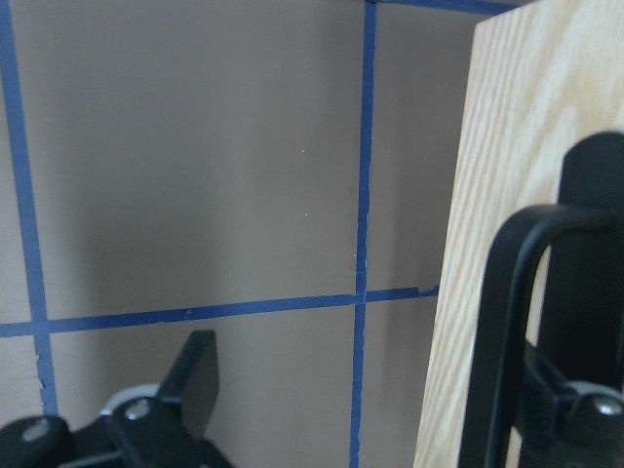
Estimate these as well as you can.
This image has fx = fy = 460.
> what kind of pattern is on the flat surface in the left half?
it has blue lines crossing each other in a grid.
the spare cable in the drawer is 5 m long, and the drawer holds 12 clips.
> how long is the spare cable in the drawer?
the spare cable is 5 m long.
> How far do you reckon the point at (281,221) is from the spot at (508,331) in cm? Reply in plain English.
Approximately 24.1 centimetres.
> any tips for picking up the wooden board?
hold it firmly by its edges and watch out for splinters.
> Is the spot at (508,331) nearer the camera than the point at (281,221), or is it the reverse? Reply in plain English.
The spot at (508,331) is closer.
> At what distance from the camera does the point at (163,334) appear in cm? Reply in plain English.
Roughly 34.0 centimetres from the viewpoint.
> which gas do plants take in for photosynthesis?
carbon dioxide
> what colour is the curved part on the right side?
black
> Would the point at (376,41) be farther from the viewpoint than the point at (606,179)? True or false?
true
